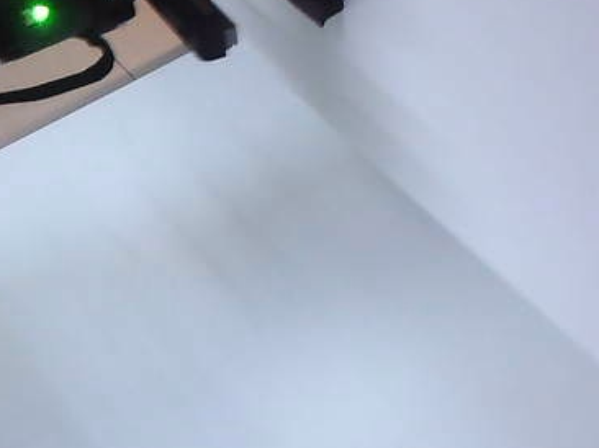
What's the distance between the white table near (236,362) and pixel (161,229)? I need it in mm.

126

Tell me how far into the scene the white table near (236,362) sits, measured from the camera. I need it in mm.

495

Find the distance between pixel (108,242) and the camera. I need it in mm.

552

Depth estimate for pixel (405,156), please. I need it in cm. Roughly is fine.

43

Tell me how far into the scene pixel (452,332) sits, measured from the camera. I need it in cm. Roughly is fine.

51

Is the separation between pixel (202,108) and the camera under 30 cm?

Nope.

